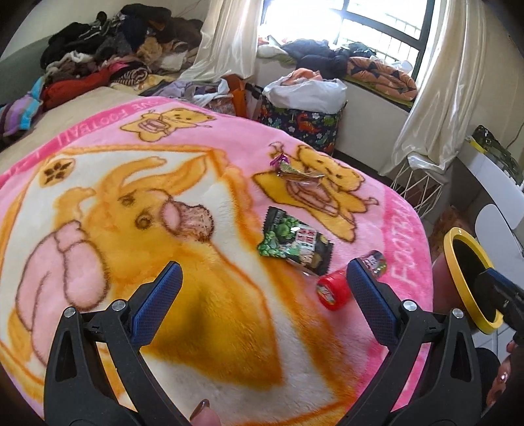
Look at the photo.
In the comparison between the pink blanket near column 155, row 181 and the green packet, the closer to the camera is the green packet.
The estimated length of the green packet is 7.4 centimeters.
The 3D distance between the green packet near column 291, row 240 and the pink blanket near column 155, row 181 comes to 19.2 centimeters.
